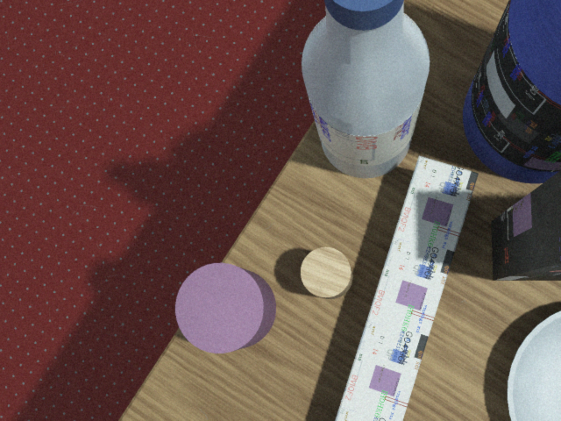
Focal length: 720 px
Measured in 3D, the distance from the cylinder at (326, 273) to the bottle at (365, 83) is 14 centimeters.
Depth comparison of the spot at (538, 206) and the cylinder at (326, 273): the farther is the cylinder at (326, 273).
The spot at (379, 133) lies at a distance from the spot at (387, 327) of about 12 centimeters.
